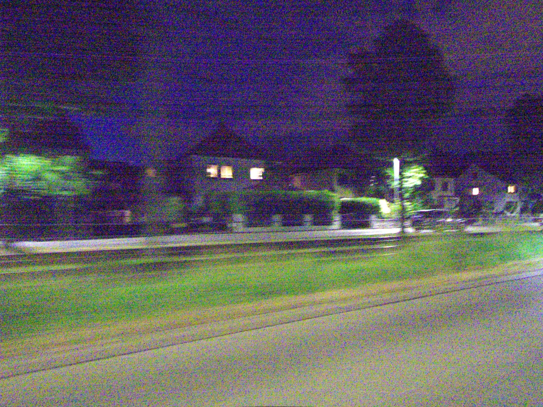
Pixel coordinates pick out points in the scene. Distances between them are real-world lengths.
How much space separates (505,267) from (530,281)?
967 millimetres

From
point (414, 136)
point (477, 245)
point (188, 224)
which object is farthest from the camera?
point (188, 224)

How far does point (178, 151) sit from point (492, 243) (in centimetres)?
2951

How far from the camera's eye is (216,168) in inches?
1281

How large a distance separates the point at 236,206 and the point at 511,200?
56.6 metres

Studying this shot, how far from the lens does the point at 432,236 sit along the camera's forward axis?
7396mm

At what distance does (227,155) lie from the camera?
107 feet

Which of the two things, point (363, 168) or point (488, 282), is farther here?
point (363, 168)

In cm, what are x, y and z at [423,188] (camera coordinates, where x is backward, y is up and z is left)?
(-3358, 149, -1540)

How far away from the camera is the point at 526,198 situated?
61.1 metres

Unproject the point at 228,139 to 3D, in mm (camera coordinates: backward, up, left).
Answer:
(-34532, 6300, 4450)

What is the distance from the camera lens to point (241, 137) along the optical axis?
36367 mm

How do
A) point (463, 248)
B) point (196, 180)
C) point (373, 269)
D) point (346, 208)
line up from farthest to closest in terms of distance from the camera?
point (196, 180) → point (346, 208) → point (463, 248) → point (373, 269)

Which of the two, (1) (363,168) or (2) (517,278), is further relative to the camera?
(1) (363,168)

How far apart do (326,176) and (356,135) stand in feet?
60.0

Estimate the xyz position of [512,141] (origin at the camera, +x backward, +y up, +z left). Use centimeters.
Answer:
(-3142, 567, -2299)

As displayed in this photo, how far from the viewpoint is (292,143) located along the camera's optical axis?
50713 millimetres

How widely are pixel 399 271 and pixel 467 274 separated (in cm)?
144

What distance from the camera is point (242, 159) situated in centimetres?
3391

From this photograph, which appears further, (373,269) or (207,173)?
(207,173)

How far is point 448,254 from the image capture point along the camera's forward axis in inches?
301

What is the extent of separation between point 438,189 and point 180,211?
4130 cm

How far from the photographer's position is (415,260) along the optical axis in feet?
23.5
